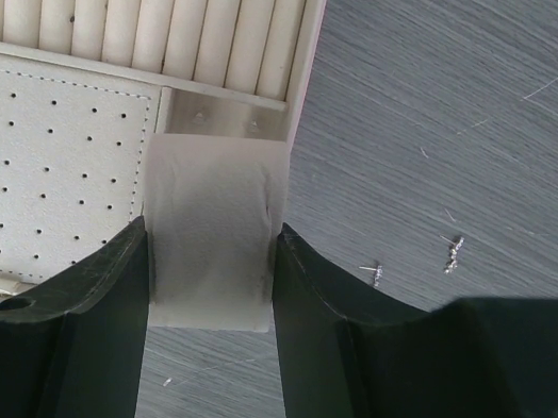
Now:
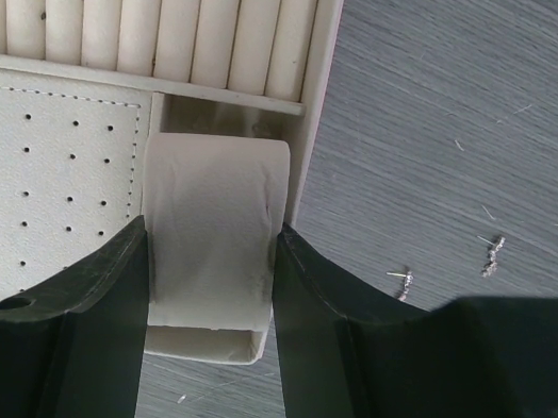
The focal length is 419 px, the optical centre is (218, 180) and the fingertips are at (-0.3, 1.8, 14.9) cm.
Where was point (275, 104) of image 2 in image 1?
[264, 102]
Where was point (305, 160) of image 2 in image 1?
[287, 156]
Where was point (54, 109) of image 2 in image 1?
[77, 97]
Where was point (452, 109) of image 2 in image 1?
[418, 120]
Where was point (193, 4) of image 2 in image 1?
[198, 15]
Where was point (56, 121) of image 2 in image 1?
[78, 108]
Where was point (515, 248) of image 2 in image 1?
[473, 248]
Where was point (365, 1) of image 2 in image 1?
[345, 24]
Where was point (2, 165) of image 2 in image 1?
[28, 143]
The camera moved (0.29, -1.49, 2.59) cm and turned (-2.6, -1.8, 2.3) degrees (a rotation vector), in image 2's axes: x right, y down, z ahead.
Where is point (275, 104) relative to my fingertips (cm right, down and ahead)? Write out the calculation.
Match in image 1: (264, 102)
Lens distortion: small
With the camera's turn undone = (264, 102) rotated by (2.6, 1.8, -2.3) degrees = (274, 80)
Parallax in y = 80 - 104 = -24 px
Pixels from centre = 80 - 180 = -100 px
Depth = (focal length × move down - pixels from centre × move ahead) / parallax = (419 × (-1.49) - (-100) × 2.59) / (-24) = (-624.31 - (-259)) / (-24) = -365.31 / (-24) = 15.2 cm
Right of the camera = (x - centre x) × depth / focal length = (275 - 218) × 15.2 / 419 = 2.1 cm
Down from the camera = (y - centre y) × depth / focal length = (104 - 180) × 15.2 / 419 = -2.8 cm
Offset = (right, down, depth) - fingertips = (2.1, -2.8, 15.2) - (-0.3, 1.8, 14.9) = (2.4, -4.6, 0.3) cm
Between the fingers? no
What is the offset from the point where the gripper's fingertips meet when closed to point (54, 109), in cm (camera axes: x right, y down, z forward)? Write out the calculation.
Match in image 1: (77, 97)
Lens distortion: small
With the camera's turn undone = (77, 97) rotated by (2.6, 1.8, -2.3) degrees = (87, 83)
Parallax in x = 87 - 54 = 33 px
Pixels from centre = 87 - 218 = -131 px
Depth = (focal length × move right - pixels from centre × move ahead) / parallax = (419 × 0.29 - (-131) × 2.59) / 33 = (121.51 - (-339.29)) / 33 = 460.8 / 33 = 14.0 cm
Right of the camera = (x - centre x) × depth / focal length = (54 - 218) × 14.0 / 419 = -5.5 cm
Down from the camera = (y - centre y) × depth / focal length = (109 - 180) × 14.0 / 419 = -2.4 cm
Offset = (right, down, depth) - fingertips = (-5.5, -2.4, 14.0) - (-0.3, 1.8, 14.9) = (-5.2, -4.2, -0.9) cm
Between the fingers? no
